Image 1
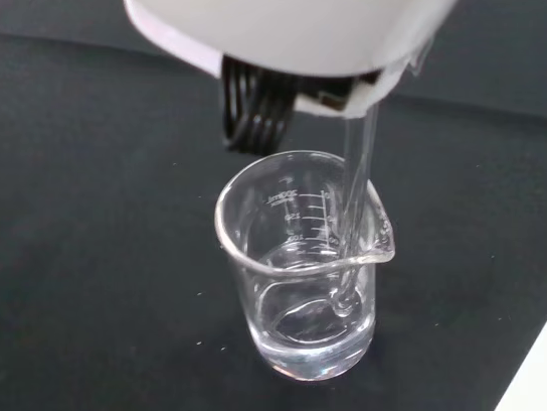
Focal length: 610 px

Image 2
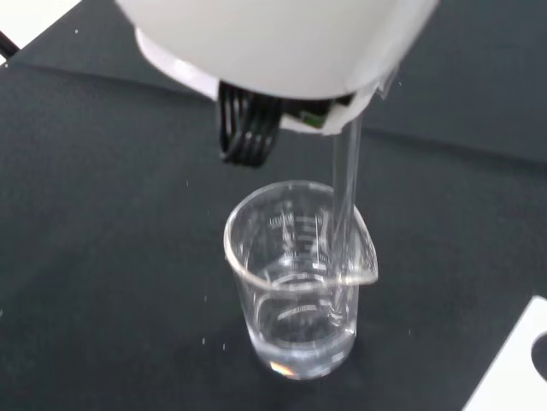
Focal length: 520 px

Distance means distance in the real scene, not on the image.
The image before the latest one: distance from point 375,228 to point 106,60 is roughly 32.4 cm
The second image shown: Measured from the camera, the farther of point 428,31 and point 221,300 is point 428,31.
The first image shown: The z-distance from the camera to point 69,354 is 32.8 cm.
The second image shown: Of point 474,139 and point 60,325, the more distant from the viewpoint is point 474,139.
